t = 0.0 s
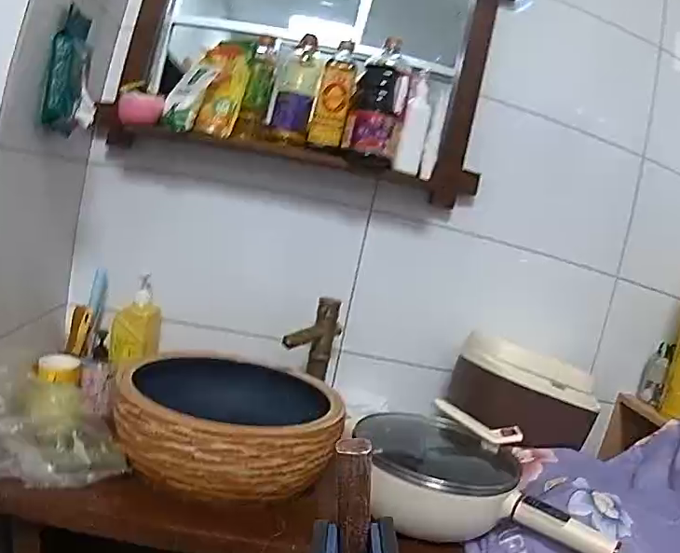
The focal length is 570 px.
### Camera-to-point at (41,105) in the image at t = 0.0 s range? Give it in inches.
31.7 inches

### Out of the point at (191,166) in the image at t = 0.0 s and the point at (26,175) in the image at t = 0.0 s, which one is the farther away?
the point at (191,166) in the image at t = 0.0 s

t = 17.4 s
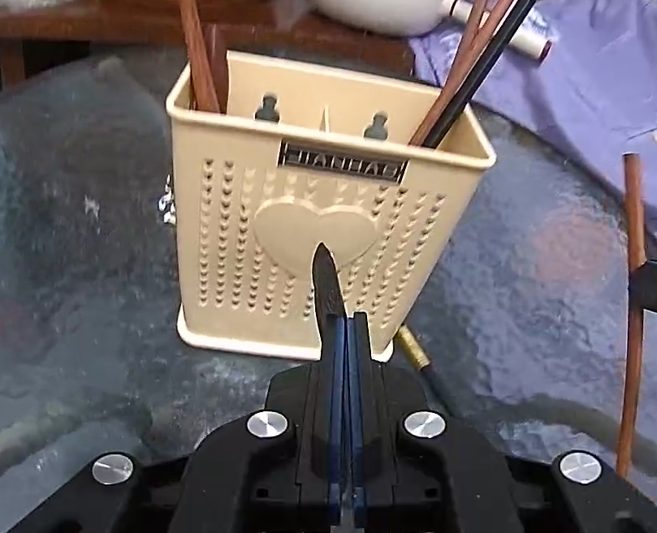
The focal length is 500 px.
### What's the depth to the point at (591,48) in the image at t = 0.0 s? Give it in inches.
45.2 inches

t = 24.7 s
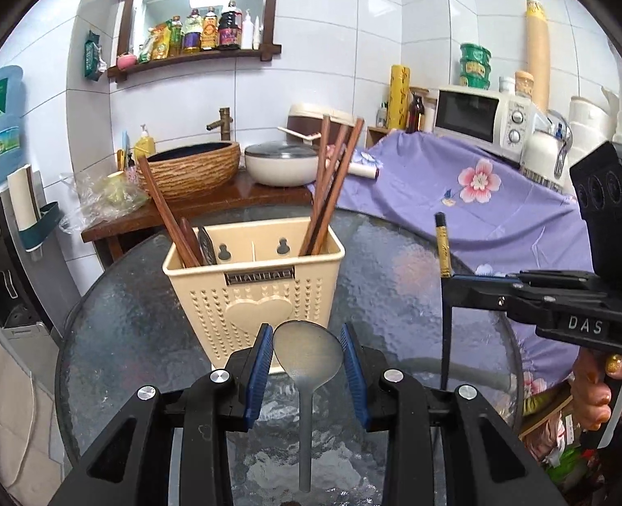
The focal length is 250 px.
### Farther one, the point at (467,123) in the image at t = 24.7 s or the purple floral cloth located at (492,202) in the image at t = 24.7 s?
the point at (467,123) in the image at t = 24.7 s

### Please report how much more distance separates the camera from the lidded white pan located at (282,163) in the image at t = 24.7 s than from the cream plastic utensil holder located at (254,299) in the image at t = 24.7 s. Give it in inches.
21.0 inches

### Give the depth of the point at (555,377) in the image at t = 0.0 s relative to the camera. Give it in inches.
39.9 inches

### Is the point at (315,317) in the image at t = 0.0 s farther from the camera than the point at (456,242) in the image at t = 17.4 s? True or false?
true

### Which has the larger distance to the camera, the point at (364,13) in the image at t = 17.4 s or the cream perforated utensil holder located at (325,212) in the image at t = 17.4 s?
the point at (364,13) in the image at t = 17.4 s

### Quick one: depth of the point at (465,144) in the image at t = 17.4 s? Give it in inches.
9.0 inches

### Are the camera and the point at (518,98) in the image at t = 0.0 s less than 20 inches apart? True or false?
false

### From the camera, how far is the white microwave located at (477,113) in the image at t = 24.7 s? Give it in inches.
27.1 inches

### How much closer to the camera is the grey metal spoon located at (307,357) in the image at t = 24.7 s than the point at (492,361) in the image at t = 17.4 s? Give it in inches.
8.2 inches

